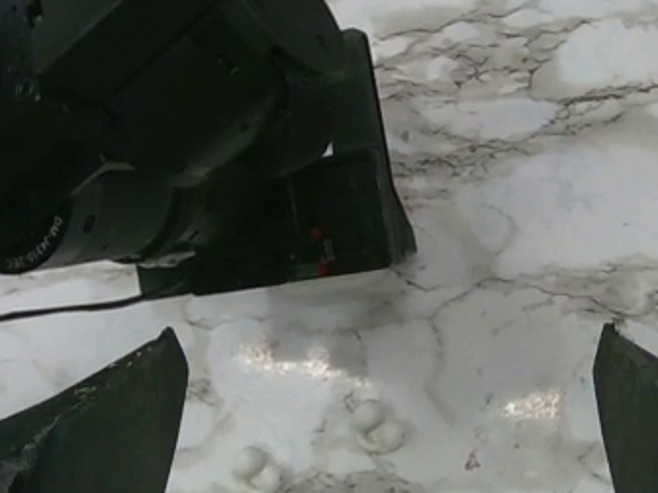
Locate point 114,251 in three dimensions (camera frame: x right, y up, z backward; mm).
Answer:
(-67, -2, -253)

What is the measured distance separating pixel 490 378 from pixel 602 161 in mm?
125

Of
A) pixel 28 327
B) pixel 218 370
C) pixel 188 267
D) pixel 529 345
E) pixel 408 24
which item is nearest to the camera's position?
pixel 188 267

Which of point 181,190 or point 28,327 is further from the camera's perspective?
point 28,327

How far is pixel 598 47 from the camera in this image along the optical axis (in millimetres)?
405

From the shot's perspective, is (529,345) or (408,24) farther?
(408,24)

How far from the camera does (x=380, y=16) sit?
18.67 inches

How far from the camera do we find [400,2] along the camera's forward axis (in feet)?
1.547

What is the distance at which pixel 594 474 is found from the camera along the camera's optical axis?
33.1 centimetres

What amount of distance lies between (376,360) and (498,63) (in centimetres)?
18.0

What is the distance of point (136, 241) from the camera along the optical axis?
259 mm

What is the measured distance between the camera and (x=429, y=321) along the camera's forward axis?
0.390m

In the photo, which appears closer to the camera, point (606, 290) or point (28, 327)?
point (606, 290)

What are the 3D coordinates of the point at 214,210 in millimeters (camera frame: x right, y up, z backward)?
(-41, 13, -291)

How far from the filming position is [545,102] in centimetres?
40.7

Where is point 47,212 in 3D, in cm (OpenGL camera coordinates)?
(-7.9, 1.0, -22.7)

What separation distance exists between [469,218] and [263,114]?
21.1cm

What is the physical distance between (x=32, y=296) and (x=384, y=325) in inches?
9.47

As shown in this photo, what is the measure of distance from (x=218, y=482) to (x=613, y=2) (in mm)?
335

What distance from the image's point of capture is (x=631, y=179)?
37.2 cm

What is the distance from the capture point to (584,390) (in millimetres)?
346

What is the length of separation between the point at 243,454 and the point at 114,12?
10.64 inches

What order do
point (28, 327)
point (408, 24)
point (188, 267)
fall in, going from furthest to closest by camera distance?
1. point (28, 327)
2. point (408, 24)
3. point (188, 267)
